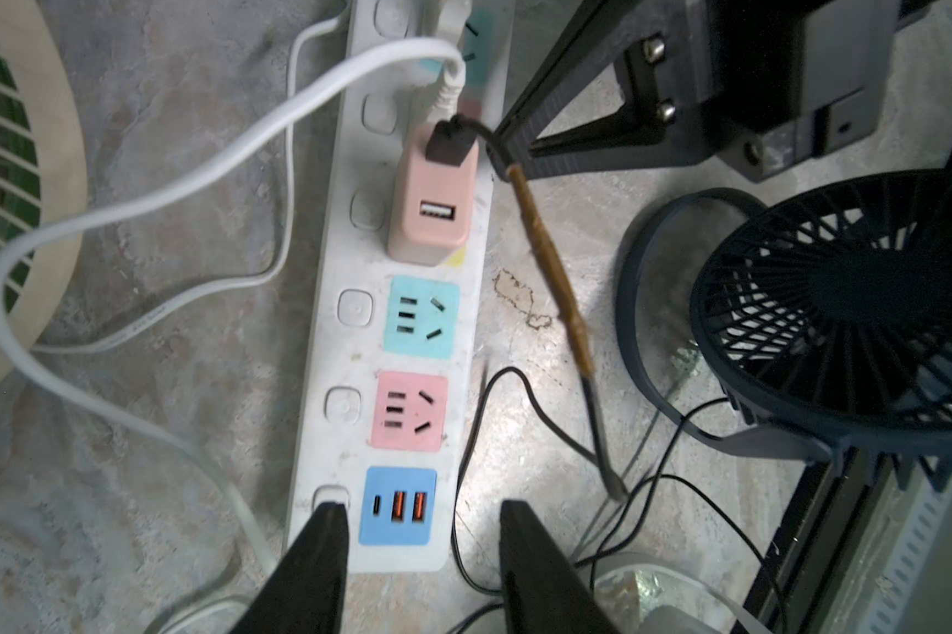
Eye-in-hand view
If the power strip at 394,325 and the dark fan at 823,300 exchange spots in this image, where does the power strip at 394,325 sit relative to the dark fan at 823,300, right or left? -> Right.
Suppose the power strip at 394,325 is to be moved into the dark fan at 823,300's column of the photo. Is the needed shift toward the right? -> Yes.
